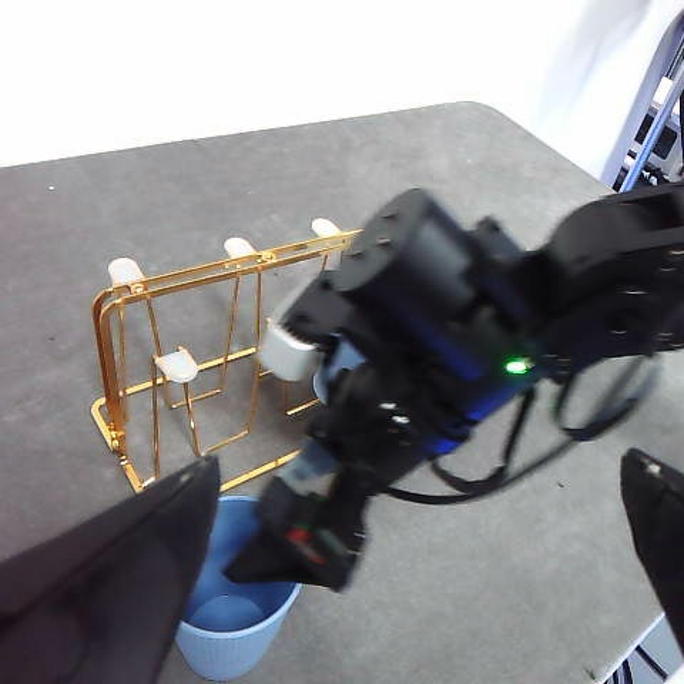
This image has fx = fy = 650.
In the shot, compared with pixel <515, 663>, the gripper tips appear higher.
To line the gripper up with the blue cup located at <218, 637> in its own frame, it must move 0.20 m down.
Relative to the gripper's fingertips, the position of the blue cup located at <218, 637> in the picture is lower.
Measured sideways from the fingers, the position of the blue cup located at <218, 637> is 0.11 m left.
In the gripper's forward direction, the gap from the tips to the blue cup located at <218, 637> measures 0.16 m.
